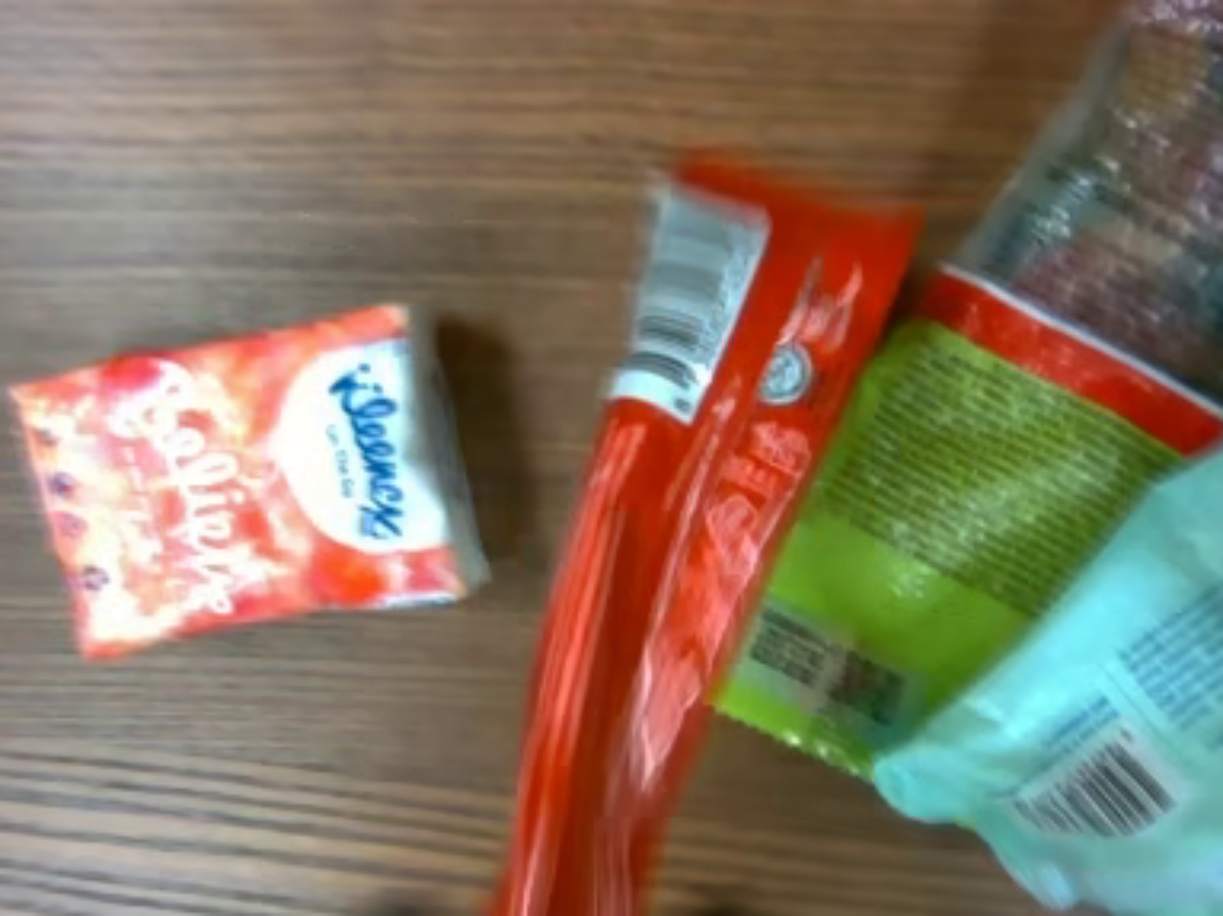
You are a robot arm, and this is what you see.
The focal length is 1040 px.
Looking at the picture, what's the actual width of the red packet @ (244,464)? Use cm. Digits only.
4.8
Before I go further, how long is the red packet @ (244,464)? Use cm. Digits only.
7.2
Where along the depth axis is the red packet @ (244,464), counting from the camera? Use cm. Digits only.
17.5
